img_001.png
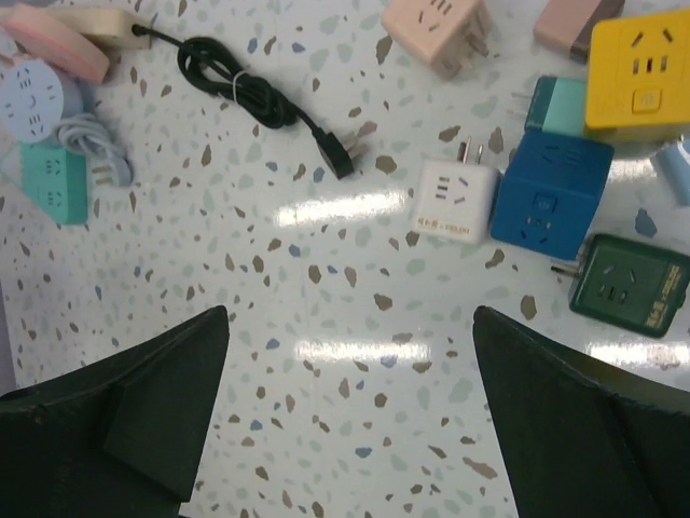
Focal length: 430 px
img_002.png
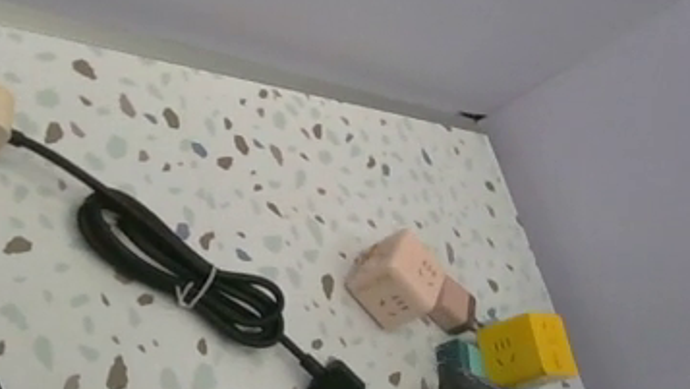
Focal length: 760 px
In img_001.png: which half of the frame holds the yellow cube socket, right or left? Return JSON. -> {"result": "right"}
